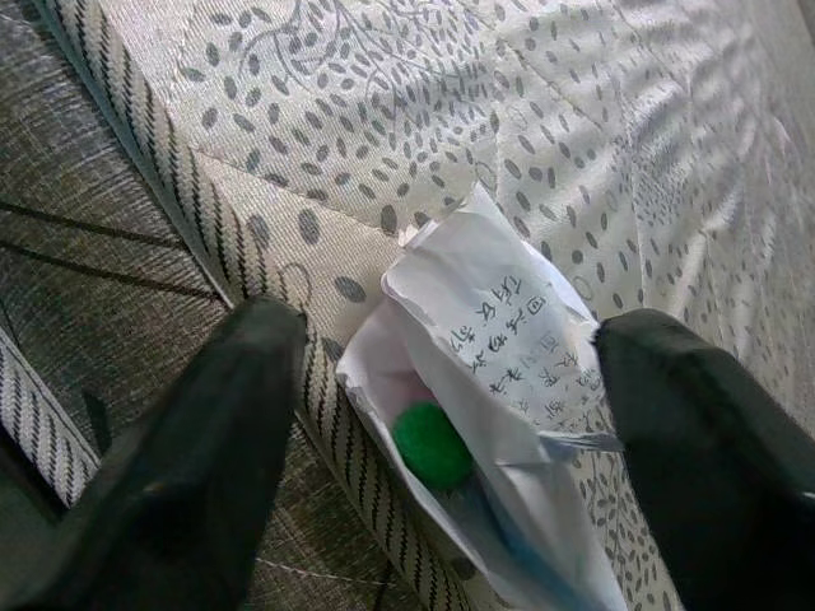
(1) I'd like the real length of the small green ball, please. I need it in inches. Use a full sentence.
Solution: Based on the photo, the length of the small green ball is estimated at 0.7 inches.
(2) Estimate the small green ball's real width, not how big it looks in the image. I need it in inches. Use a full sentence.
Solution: To fit around the small green ball, the fingers should spread 0.5 inches.
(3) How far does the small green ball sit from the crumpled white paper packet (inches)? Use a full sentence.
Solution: The 3D distance between the crumpled white paper packet and the small green ball comes to 0.7 inches.
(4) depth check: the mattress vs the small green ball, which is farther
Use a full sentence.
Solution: Of the mattress and the small green ball, the one farther from the camera is the mattress.
